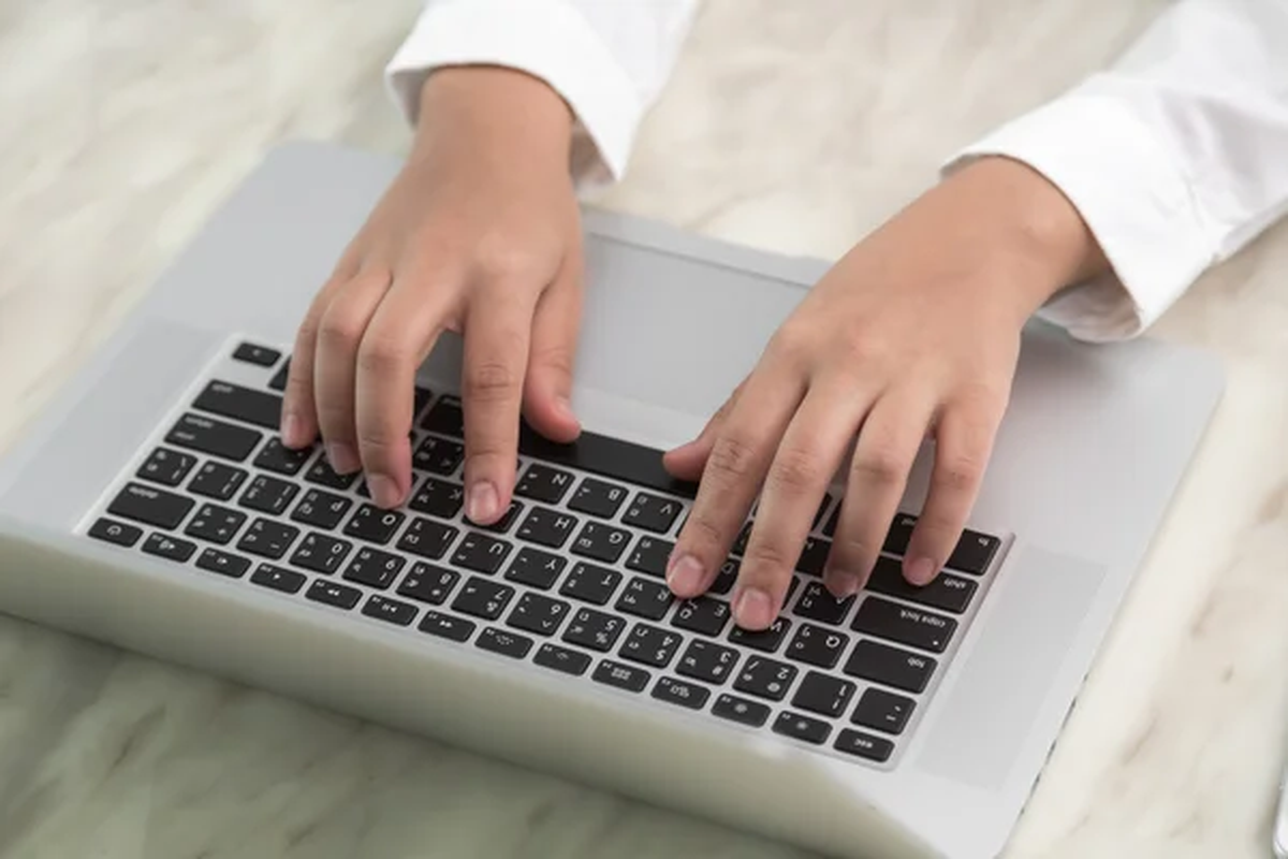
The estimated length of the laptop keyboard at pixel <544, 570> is 26.8 cm.
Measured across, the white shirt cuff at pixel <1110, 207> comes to 8.4 cm.
